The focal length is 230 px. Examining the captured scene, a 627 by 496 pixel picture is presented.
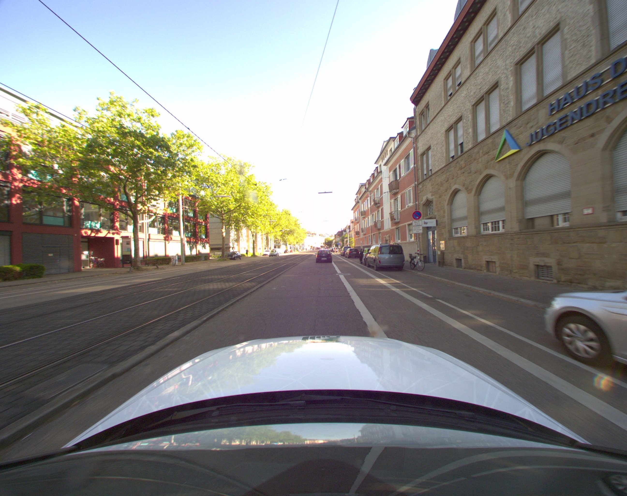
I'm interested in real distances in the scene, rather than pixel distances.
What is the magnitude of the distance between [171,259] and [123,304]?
22.6 meters

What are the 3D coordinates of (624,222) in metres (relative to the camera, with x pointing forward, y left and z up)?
(6.16, -8.04, 0.62)

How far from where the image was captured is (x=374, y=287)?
9.14 metres

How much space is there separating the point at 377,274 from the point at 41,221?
24489mm

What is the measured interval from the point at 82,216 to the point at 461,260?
30.0 metres

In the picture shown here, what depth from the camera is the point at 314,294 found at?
769 cm

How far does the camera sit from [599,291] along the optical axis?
3.01 m

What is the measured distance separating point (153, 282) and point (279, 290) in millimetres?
6497

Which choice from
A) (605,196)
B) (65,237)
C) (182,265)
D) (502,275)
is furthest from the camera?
(182,265)

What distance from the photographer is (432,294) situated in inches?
298

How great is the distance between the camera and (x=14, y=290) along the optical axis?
11.0m

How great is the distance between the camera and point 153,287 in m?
9.28

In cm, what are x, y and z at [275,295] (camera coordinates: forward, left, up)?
(780, 142, -159)

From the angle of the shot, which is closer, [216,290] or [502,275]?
[216,290]

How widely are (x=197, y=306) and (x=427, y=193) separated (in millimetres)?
17235

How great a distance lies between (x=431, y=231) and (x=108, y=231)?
29237 millimetres

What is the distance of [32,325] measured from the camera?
4588 mm

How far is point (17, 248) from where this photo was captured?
51.8ft

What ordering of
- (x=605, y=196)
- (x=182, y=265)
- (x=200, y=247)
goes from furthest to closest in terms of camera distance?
(x=200, y=247) → (x=182, y=265) → (x=605, y=196)

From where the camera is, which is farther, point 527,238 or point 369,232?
point 369,232

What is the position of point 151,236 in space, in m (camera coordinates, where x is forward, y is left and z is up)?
(28.24, 20.02, 1.15)

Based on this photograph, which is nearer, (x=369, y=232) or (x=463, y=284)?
(x=463, y=284)

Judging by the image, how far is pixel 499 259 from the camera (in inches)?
420
